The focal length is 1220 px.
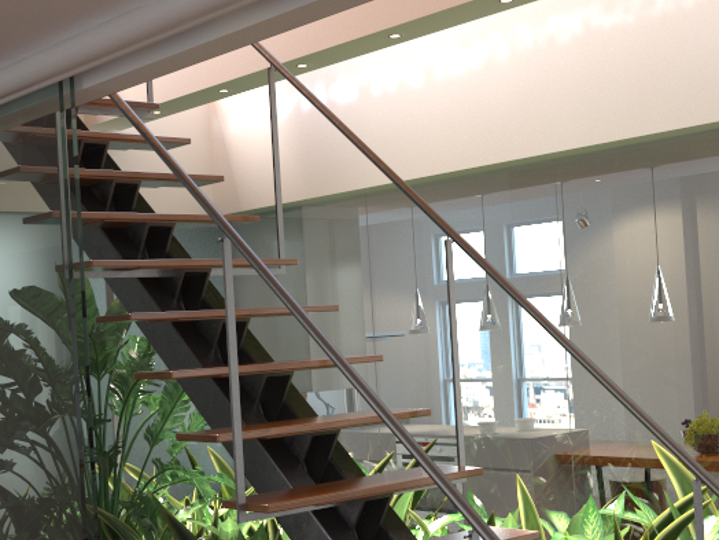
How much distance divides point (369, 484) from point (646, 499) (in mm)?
1930

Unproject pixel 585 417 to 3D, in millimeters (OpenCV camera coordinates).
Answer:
(934, 608, 5006)

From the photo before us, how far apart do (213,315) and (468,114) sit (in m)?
2.07

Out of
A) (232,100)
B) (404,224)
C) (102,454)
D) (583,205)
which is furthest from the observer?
(232,100)

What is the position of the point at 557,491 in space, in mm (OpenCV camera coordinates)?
(840, 936, 5118)

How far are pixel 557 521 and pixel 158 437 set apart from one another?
5.40ft

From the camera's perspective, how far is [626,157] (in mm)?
4842

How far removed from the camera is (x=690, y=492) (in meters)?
4.06

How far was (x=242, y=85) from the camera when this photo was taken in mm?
5435

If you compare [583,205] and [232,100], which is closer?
[583,205]

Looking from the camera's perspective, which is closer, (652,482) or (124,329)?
(652,482)

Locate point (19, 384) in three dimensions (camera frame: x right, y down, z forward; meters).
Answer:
(-0.94, 0.32, 3.39)

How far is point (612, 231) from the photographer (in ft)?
16.1

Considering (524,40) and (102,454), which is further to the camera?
(524,40)

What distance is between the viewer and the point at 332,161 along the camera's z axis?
5975 millimetres

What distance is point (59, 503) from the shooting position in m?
3.23

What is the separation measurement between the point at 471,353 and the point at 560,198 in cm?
85

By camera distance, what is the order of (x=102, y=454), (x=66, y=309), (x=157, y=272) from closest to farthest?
(x=66, y=309), (x=157, y=272), (x=102, y=454)

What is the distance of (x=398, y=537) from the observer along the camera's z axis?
3274 millimetres

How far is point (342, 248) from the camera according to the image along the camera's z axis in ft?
20.2

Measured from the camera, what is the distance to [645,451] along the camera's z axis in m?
4.78

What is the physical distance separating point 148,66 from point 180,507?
3280 millimetres

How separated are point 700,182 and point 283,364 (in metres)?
1.94
